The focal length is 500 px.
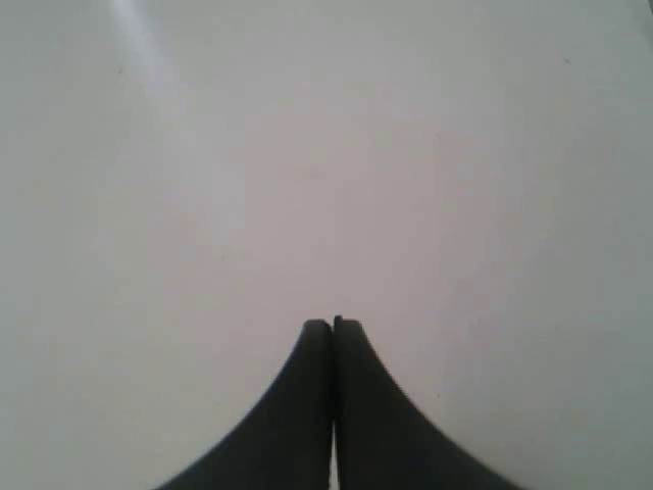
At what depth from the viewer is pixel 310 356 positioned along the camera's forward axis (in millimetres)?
96

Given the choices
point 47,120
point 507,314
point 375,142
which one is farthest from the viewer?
point 47,120

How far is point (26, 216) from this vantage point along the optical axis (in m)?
0.339

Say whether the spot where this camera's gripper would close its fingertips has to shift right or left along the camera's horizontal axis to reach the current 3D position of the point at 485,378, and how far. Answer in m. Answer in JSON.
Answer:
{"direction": "right", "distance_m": 0.069}

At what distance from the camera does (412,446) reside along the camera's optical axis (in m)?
0.069

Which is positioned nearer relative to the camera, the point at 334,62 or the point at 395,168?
the point at 395,168

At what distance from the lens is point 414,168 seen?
1.059ft

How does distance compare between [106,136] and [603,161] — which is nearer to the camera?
[603,161]

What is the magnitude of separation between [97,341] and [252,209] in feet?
0.374

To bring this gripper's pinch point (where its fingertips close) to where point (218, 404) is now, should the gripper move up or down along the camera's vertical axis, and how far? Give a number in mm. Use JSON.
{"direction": "down", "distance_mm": 52}

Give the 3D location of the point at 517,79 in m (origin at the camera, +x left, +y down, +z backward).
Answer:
(-0.142, -0.106, -0.373)

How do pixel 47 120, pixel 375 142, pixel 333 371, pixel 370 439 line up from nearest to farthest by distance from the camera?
pixel 370 439
pixel 333 371
pixel 375 142
pixel 47 120

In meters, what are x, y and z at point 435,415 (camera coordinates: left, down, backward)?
(-0.047, 0.082, -0.215)

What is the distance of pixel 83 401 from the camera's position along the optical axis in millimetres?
242

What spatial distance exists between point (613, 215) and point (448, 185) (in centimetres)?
9.0

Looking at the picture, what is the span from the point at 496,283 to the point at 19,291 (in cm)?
26.7

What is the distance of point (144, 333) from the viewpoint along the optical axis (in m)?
0.263

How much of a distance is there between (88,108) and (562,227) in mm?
371

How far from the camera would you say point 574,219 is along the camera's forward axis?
0.912ft

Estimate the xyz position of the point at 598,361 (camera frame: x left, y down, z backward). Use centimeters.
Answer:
(-12.0, 6.1, -22.2)

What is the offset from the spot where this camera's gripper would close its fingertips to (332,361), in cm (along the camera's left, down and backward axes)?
(0.0, -0.6, 2.5)

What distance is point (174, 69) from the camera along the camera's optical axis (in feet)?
1.463

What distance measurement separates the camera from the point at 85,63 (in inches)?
18.58

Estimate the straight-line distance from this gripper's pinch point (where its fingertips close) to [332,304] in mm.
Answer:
141

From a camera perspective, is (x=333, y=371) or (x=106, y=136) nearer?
(x=333, y=371)

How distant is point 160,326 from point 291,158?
5.60 inches

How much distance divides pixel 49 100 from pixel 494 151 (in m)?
0.370
